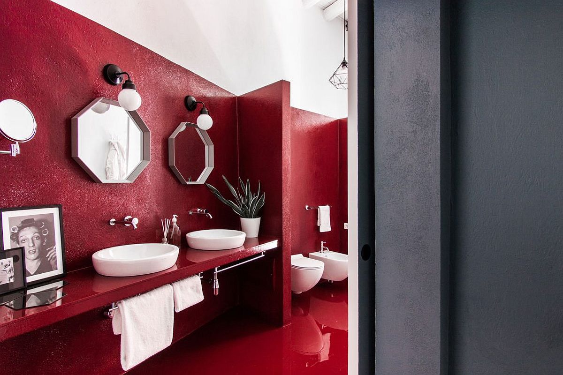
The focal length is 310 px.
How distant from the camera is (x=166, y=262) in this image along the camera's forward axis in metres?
1.77

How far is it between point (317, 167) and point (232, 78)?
1600 millimetres

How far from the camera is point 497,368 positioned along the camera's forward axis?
2.15 ft

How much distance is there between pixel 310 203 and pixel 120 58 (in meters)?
2.63

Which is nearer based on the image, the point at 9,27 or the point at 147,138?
the point at 9,27

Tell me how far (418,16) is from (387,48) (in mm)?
99

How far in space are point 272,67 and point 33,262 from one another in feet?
9.93

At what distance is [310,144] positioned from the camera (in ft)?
13.0

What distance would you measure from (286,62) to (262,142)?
1.49 m

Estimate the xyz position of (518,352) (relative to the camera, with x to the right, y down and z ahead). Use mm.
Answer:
(481, 335, 624)

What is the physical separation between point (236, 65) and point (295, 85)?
106 centimetres

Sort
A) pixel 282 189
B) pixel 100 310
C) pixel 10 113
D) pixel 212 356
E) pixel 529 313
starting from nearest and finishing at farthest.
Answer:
pixel 529 313, pixel 10 113, pixel 100 310, pixel 212 356, pixel 282 189

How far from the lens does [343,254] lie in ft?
12.5

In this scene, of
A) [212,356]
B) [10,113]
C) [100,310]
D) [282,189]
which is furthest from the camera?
[282,189]

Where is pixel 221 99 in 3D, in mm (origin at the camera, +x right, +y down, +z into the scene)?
(-588, -865, 3029)

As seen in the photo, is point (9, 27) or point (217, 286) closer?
point (9, 27)

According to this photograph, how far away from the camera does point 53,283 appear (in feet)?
5.13

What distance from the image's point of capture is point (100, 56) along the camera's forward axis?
1956mm

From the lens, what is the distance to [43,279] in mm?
1570

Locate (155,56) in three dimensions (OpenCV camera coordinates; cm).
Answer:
(-96, -99, 234)

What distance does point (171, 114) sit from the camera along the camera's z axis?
2.52 meters

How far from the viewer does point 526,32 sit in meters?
0.60
